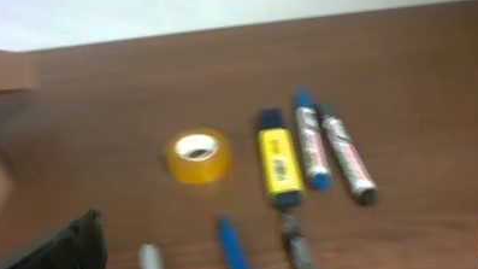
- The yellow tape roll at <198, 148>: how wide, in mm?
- approx. 54 mm
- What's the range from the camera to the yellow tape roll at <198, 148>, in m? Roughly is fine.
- approx. 0.36 m
